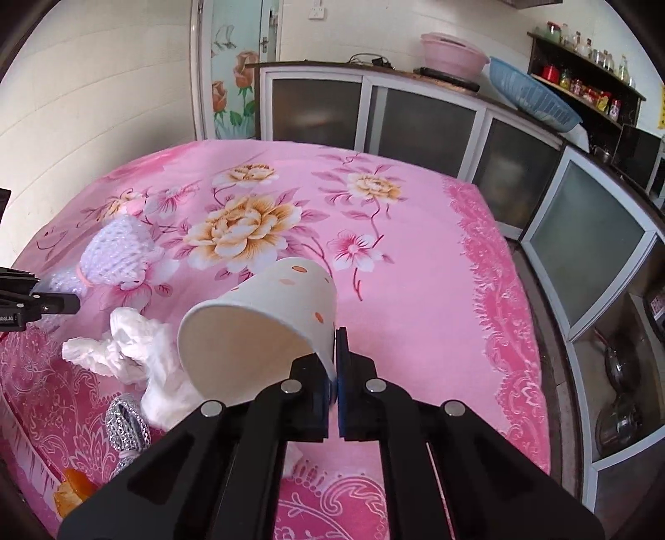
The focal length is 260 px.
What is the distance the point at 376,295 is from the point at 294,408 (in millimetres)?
173

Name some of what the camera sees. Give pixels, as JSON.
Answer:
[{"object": "orange scrap", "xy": [73, 490]}]

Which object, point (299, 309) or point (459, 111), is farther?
point (459, 111)

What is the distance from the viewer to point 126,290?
204 millimetres

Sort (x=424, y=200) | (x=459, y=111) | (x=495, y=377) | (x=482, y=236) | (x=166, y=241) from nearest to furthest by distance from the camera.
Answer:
(x=495, y=377), (x=166, y=241), (x=482, y=236), (x=424, y=200), (x=459, y=111)

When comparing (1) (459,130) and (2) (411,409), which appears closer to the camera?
(2) (411,409)

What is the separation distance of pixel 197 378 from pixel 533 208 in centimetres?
144.4

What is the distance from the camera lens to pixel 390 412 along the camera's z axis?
65 mm

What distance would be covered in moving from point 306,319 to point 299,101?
1.049 meters

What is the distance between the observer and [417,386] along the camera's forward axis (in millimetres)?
174

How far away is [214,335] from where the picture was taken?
0.393 ft

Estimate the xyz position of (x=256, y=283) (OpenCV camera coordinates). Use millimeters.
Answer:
(-34, 6, 113)

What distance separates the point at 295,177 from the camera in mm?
377

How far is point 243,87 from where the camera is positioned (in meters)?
1.597

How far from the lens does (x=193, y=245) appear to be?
0.852ft

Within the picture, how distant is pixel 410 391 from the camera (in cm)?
17.2

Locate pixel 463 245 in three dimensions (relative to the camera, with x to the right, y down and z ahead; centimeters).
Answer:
(17.1, -3.2, 30.2)

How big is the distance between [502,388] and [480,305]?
9.3cm
